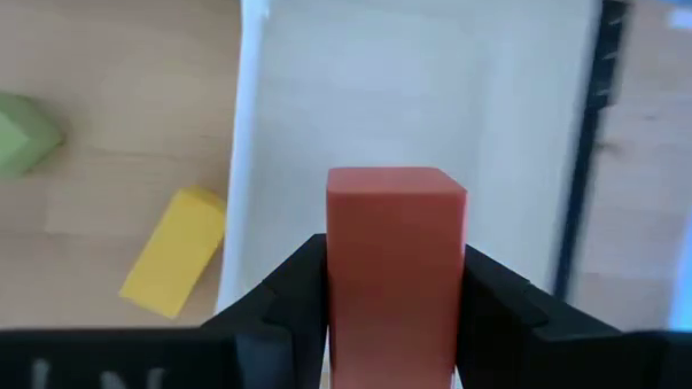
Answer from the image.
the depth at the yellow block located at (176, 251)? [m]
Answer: Its depth is about 0.183 meters.
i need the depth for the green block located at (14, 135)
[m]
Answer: Maybe 0.170 meters.
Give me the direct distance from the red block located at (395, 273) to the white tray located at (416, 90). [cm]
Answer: I'd say 17.4 centimeters.
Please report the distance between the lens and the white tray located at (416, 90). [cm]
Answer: It's 23.1 centimeters away.
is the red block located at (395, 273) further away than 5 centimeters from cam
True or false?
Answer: true
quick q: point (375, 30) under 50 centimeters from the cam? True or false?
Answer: true
